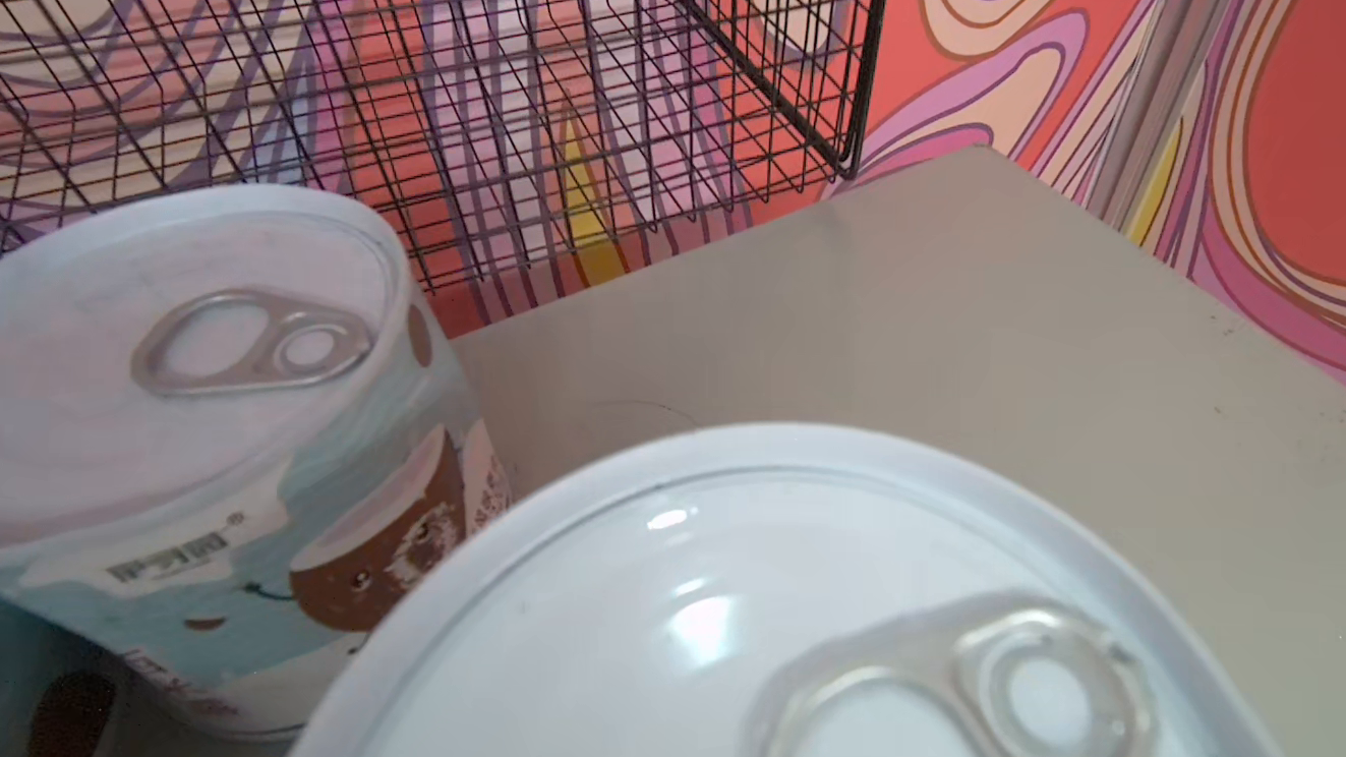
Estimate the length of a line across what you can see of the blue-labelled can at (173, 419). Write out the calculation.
Actual size ≈ 7.6 cm
Opposite edges: (61, 626), (300, 189)
Size in the image = √((300 − 61)² + (626 − 189)²) = 498 px
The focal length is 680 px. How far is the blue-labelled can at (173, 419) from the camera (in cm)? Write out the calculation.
Distance from the camera = focal length × actual size / size in the image = 680 × 7.6 / 498 = 10.4 cm
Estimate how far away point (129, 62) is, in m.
0.27
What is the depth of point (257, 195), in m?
0.13
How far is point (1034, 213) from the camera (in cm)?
23.7
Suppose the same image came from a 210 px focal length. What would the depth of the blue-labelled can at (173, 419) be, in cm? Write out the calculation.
Distance from the camera = focal length × actual size / size in the image = 210 × 7.6 / 498 = 3.2 cm
